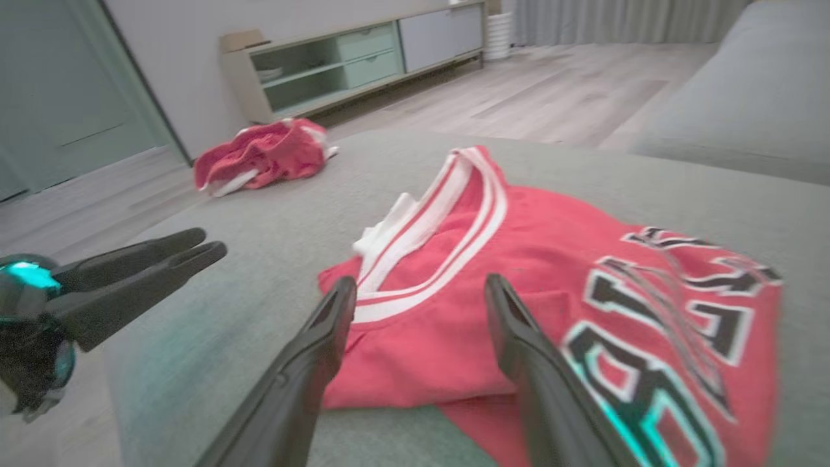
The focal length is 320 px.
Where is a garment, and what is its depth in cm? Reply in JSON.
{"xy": [277, 151], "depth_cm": 38.0}
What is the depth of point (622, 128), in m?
1.30
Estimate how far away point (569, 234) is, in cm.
16.6
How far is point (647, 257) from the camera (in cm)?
14.8
